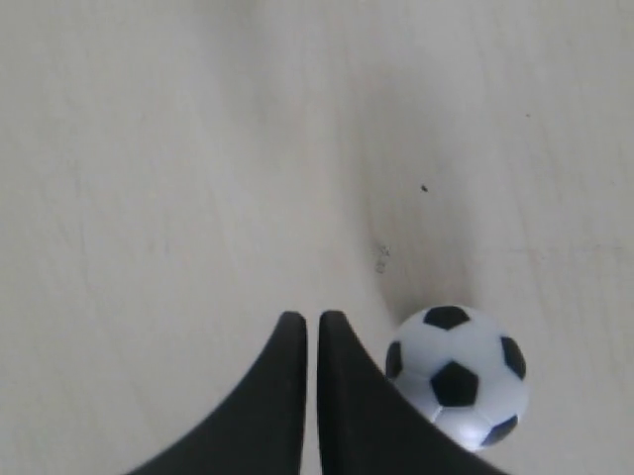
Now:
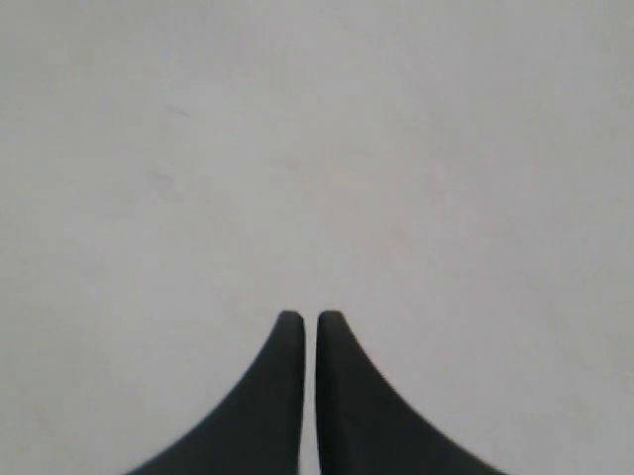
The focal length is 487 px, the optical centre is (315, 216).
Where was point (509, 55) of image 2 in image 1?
out of view
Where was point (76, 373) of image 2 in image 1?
hidden
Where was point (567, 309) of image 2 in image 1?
out of view
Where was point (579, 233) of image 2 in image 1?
out of view
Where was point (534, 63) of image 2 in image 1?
out of view
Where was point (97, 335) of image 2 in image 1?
hidden
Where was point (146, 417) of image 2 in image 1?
out of view
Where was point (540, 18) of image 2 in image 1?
out of view
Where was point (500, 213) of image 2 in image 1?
out of view
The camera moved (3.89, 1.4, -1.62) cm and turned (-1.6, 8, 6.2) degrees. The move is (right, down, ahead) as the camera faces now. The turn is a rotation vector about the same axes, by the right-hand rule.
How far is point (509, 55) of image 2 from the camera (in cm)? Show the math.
In image 1: out of view, so can't triangulate
Estimated depth ≈ 15.6 cm
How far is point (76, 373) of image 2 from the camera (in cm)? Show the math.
In image 1: hidden, so can't triangulate
Estimated depth ≈ 16.6 cm
